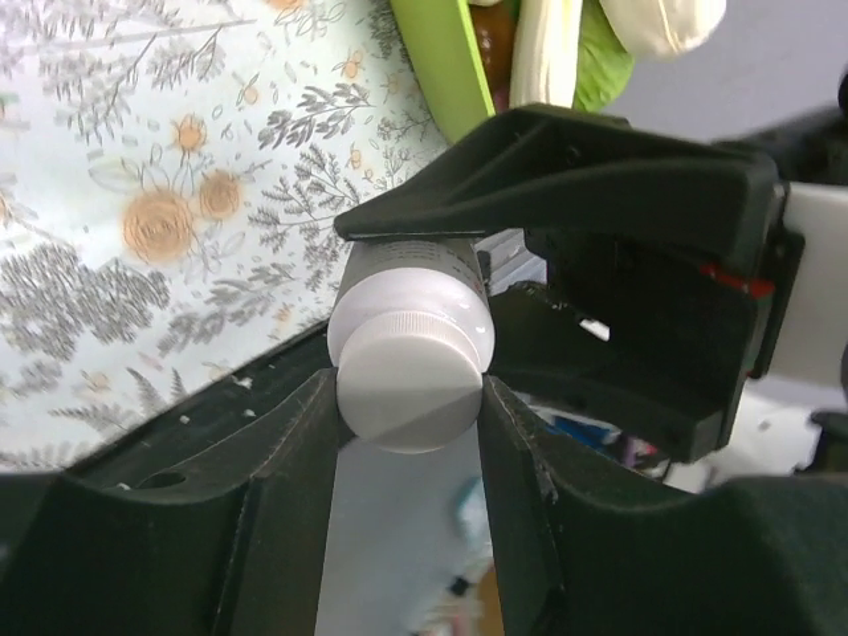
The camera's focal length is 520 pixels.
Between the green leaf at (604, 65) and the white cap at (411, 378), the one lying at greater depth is the green leaf.
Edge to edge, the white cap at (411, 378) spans 0.037 meters.
